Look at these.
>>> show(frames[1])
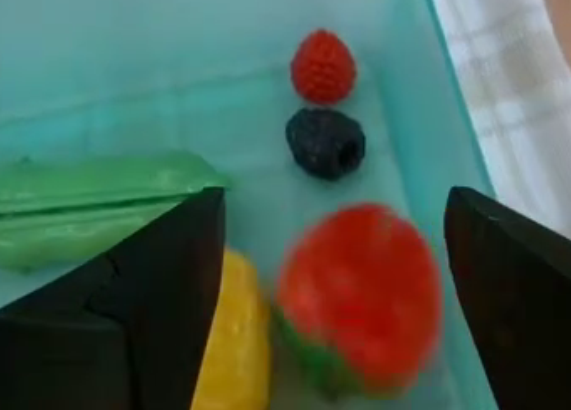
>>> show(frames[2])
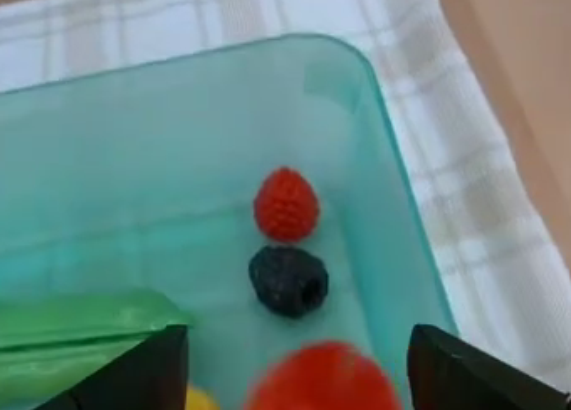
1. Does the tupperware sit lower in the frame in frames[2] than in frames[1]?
Yes
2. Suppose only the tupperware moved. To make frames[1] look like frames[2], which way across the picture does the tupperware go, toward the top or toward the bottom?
Toward the bottom
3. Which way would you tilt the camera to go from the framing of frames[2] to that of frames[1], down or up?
Down
